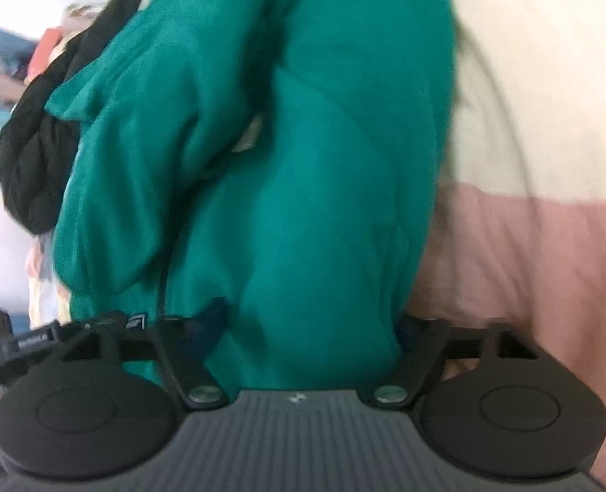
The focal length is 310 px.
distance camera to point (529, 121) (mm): 104
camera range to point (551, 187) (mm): 100
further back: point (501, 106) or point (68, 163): point (68, 163)
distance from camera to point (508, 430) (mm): 42
